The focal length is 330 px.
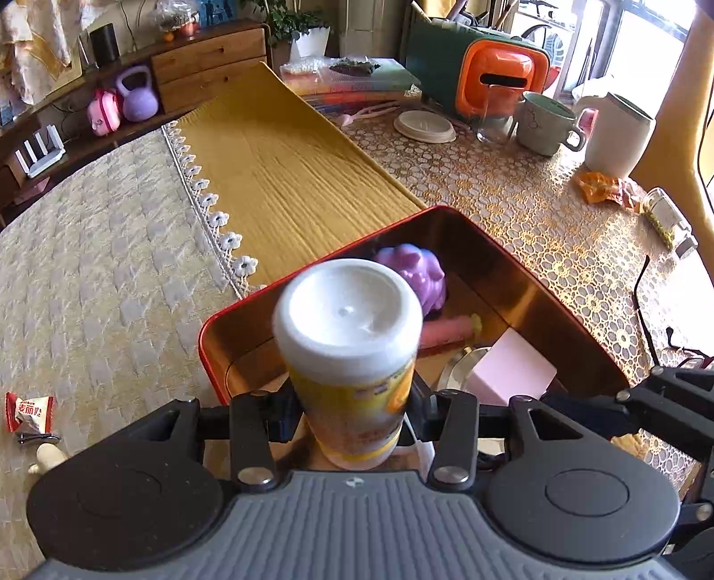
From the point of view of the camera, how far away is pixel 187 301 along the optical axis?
23.8cm

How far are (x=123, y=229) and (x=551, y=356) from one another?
1.312 feet

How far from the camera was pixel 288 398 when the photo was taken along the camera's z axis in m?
0.103

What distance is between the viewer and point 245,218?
29.2cm

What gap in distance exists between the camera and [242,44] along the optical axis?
1.075 meters

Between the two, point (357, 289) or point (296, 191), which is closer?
point (357, 289)

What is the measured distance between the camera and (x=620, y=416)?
11.0 centimetres

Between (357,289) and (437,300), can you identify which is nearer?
(357,289)

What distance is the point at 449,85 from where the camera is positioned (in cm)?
38.0

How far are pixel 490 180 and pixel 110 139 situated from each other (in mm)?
1544

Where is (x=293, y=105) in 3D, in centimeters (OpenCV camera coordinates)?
(-7.8, -25.0, 37.8)

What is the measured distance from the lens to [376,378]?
0.276 ft

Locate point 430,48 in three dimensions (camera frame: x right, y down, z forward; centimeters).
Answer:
(11.1, -35.5, 37.2)

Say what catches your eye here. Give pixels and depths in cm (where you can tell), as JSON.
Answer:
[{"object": "white-capped yellow-labelled bottle", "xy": [350, 357], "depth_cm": 8.0}, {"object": "candy wrapper", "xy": [29, 411]}, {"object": "small jar", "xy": [667, 221]}, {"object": "red tin box", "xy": [210, 339], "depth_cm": 15.9}]

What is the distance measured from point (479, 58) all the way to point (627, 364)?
1.313 feet

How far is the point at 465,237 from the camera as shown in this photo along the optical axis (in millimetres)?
218

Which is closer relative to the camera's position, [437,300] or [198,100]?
[437,300]

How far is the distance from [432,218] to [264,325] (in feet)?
0.419
